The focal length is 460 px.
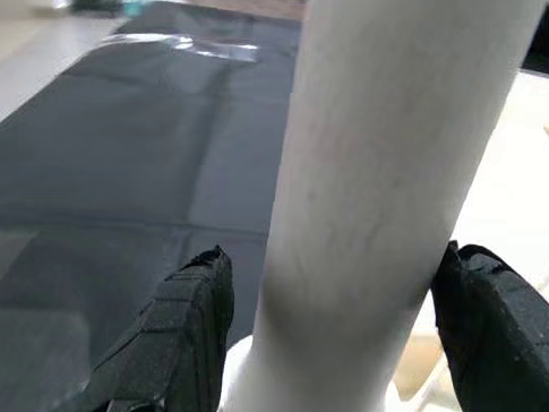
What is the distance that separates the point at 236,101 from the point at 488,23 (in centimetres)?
35.4

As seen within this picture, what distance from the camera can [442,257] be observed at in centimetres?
9.1

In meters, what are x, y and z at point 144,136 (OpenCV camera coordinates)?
(-0.091, -0.049, 0.329)

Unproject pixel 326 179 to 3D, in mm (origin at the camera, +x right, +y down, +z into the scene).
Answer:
(9, -5, 79)

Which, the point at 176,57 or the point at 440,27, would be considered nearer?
the point at 440,27

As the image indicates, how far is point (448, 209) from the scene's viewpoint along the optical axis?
0.080 meters

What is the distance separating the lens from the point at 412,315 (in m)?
0.094

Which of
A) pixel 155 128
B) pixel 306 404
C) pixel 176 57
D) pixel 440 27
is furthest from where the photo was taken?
pixel 176 57

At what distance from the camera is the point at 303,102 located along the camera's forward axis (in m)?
0.080

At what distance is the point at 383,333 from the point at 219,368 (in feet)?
0.108

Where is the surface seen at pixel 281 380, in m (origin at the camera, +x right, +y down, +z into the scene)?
(0.002, 0.038, 0.100)

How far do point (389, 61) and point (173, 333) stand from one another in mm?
52

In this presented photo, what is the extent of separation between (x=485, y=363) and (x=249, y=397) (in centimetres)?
5.7

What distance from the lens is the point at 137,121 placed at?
1.144ft

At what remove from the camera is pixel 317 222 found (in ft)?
0.269

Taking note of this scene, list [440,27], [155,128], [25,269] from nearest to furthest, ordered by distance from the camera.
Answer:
[440,27], [25,269], [155,128]

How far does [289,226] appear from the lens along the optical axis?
0.087 m

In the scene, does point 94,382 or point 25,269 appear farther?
point 25,269

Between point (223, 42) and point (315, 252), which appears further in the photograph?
point (223, 42)

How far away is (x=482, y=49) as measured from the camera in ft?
0.219

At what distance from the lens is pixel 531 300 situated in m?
0.073

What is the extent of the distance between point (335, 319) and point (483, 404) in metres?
0.029

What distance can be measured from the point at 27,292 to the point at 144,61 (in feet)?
1.061
